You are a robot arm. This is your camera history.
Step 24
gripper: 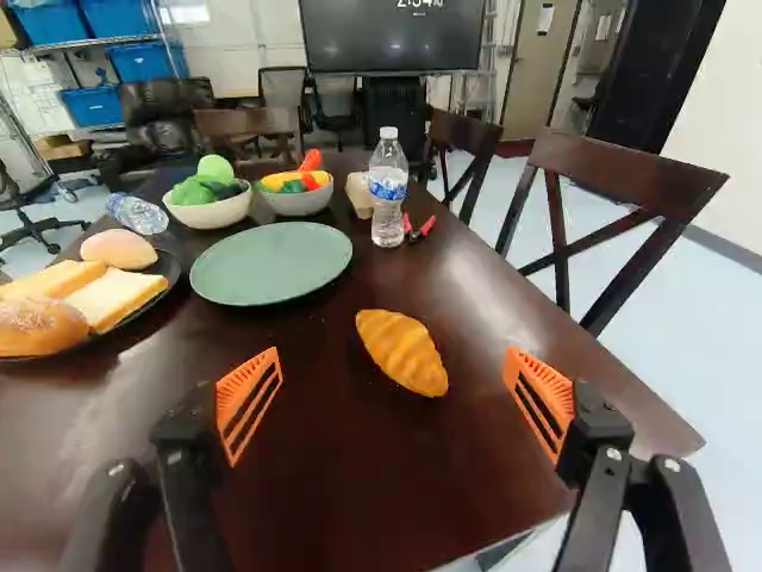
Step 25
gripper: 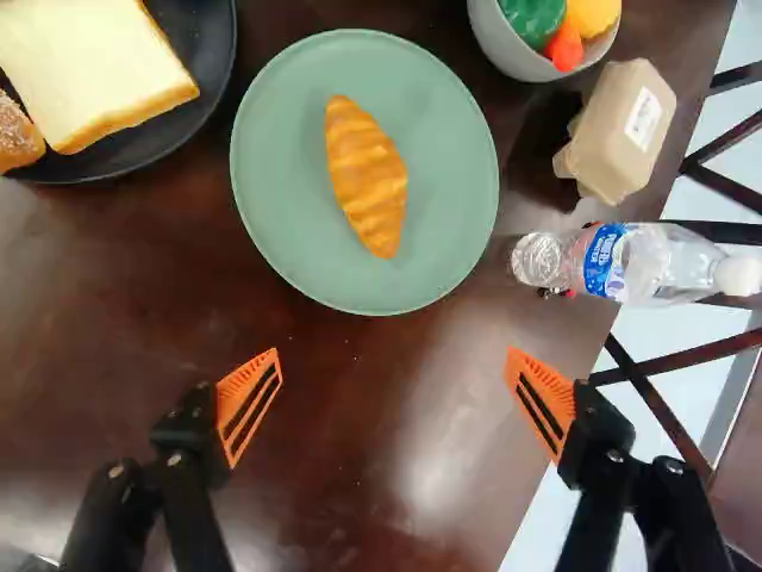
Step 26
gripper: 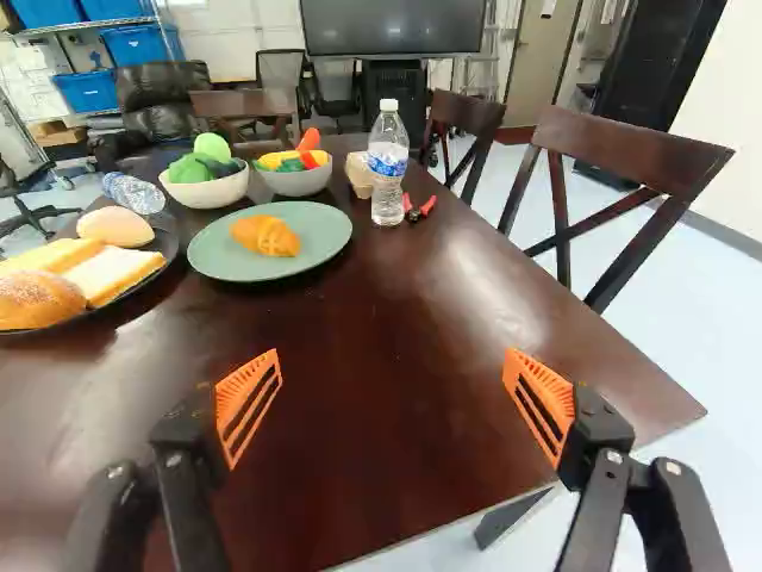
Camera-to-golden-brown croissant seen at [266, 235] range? 16.8 inches
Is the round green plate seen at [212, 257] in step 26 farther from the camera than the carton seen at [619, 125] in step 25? yes
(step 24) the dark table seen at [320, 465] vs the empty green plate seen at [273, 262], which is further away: the empty green plate
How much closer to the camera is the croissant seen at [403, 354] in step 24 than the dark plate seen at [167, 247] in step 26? 6.9 inches
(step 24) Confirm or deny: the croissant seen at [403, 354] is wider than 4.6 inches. no
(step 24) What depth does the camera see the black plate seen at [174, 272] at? 18.1 inches
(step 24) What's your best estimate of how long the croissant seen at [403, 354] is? 4.3 inches
